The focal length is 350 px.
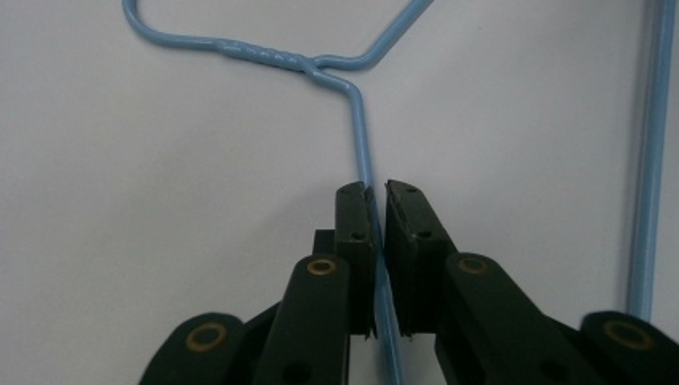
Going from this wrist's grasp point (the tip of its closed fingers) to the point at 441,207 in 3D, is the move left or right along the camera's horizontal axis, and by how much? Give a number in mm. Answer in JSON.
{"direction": "right", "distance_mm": 22}

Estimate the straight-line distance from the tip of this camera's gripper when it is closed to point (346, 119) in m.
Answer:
0.033

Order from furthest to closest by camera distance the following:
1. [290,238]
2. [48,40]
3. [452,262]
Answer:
[48,40], [290,238], [452,262]

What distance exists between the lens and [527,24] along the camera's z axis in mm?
126

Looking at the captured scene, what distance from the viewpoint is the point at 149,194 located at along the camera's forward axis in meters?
0.113

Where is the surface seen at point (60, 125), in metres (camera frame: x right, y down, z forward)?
(-0.097, -0.023, 0.120)

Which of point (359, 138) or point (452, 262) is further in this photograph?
point (359, 138)

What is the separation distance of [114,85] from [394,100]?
0.328 ft

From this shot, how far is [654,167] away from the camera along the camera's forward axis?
0.111 meters

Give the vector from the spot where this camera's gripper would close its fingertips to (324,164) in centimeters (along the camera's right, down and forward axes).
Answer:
(-1.5, -1.6, 0.2)

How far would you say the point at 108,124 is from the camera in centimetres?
11.9

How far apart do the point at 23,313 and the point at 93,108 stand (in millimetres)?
69

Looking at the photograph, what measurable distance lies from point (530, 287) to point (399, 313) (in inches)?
1.94

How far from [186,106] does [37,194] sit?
56mm

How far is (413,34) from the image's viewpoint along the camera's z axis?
0.126 meters

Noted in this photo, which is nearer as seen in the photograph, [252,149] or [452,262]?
[452,262]

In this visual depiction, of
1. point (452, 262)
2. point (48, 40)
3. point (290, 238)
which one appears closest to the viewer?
point (452, 262)

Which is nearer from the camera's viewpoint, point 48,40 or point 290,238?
point 290,238

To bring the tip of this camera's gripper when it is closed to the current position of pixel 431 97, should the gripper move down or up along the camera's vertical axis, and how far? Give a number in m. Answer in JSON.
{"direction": "up", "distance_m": 0.039}

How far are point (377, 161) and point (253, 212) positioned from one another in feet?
0.142

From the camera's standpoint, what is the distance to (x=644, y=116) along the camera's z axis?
11.6 cm

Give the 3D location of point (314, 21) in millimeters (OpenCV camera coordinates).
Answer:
(-9, -63, 128)

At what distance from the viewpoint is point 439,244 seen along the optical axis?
71mm

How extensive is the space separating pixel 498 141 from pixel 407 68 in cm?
4.0

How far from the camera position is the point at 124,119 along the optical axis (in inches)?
4.72

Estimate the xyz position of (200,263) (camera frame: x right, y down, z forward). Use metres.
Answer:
(-0.042, 0.022, 0.107)

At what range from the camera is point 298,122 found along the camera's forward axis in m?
0.118
